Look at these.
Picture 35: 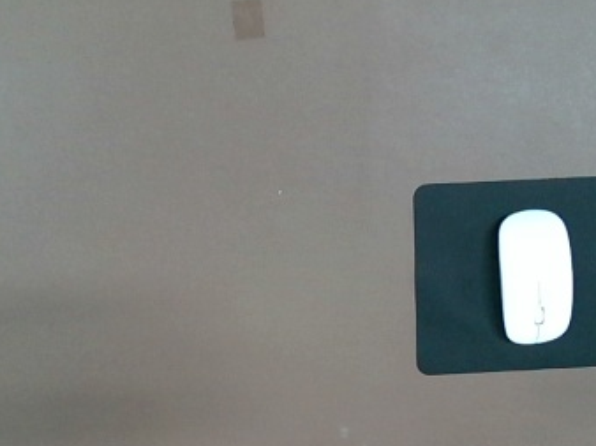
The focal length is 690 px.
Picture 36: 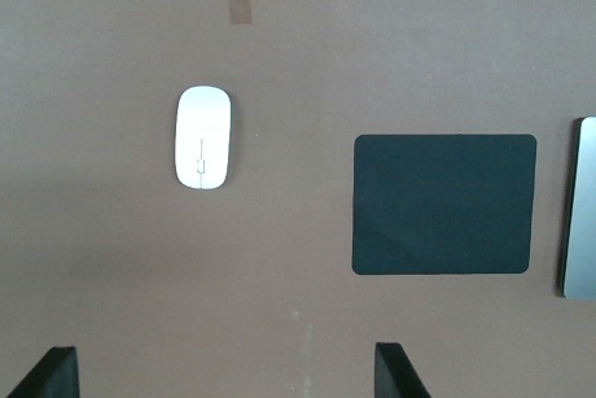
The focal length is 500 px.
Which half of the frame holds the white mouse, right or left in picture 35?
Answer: right
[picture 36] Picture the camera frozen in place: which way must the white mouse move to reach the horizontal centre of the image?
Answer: right
